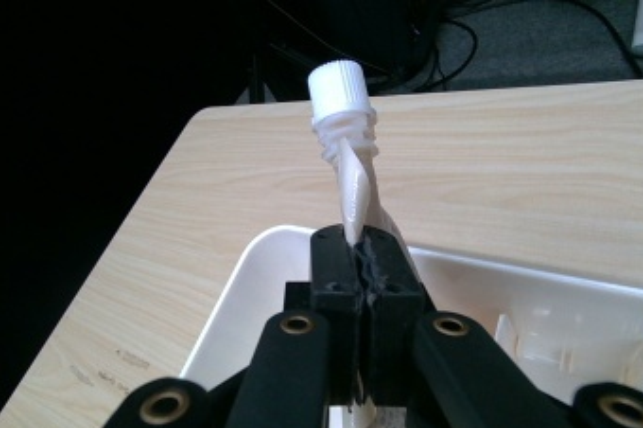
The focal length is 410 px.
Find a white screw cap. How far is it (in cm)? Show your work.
Location: (337, 84)
Opposite edges: (310, 94), (366, 85)
Apparent size = sqrt((366 - 310)^2 + (94 - 85)^2) = 57 px
Actual size ≈ 1.4 cm
Distance = focal length * actual size / apparent size = 410 * 1.4 / 57 = 10.1 cm
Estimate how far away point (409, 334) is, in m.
0.074
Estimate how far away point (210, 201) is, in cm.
43.4
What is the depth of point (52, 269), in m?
0.781
